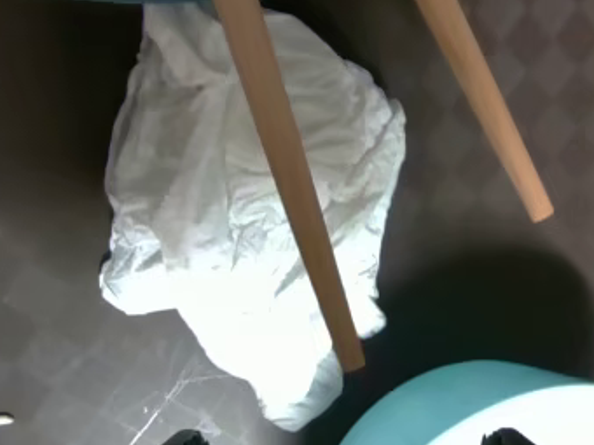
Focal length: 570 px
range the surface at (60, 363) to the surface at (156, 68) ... 3.1 inches
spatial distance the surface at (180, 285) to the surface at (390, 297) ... 2.4 inches
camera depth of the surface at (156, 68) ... 5.5 inches
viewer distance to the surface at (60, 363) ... 5.9 inches
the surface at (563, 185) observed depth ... 6.9 inches
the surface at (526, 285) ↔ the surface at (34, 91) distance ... 5.9 inches
